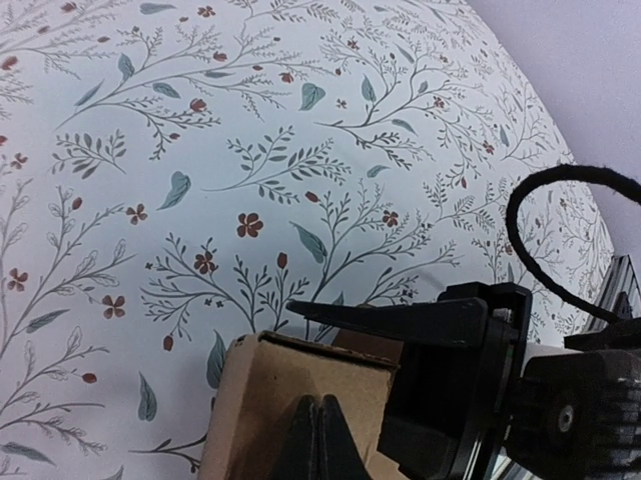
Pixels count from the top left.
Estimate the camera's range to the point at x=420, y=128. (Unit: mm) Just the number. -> 296
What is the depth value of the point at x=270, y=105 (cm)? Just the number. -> 23.8
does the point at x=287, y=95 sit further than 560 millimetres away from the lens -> no
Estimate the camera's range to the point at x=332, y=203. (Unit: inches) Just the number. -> 9.2
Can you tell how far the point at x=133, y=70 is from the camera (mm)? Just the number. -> 203
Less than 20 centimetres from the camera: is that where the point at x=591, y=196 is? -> no
